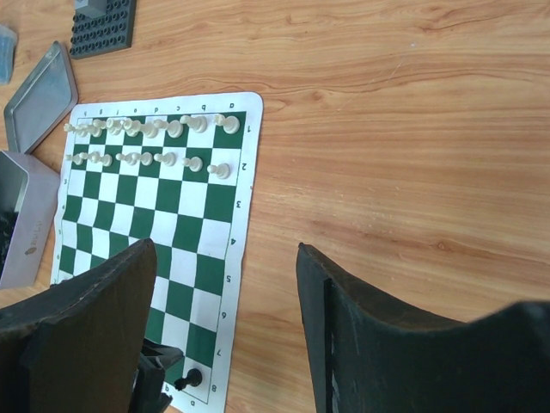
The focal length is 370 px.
Query: Can you tell how far the surface at (460,170) is from the camera in inches? A rough figure will do.
Result: 11 inches, roughly.
Query: How far apart are the surface at (407,298) and the surface at (120,218) in real space, point to point in inches? A rough figure will do.
Result: Somewhere around 13 inches.
Query: Give the depth of the surface at (242,313) relative to the camera. (Unit: inches) A rough figure will do.
Result: Somewhere near 14 inches.
Query: Work out whether the surface at (120,218) or the surface at (369,264) is the more distant one.
Result: The surface at (120,218) is further.
